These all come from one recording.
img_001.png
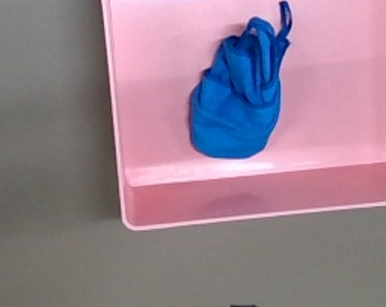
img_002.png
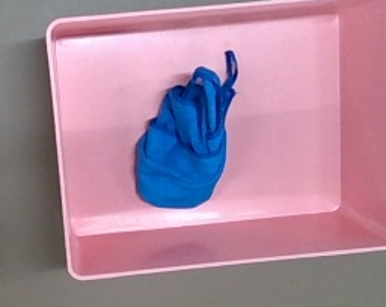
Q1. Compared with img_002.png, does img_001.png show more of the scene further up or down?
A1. down

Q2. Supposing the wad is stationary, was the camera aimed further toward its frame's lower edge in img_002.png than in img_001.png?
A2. no

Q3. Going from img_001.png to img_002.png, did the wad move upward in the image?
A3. no

